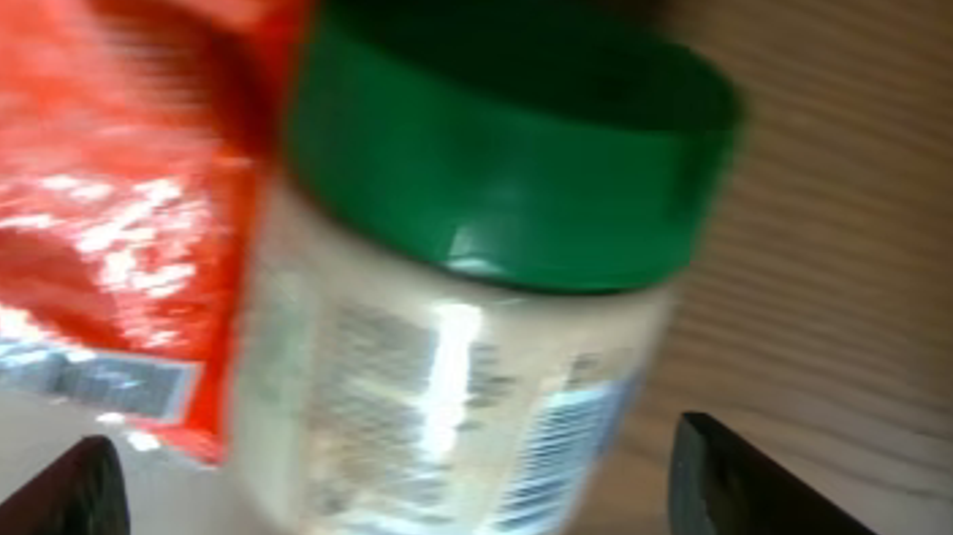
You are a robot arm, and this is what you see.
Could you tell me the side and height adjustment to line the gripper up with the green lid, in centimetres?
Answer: right 1.7 cm, up 3.1 cm
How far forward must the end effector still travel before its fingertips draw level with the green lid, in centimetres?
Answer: roughly 3.0 cm
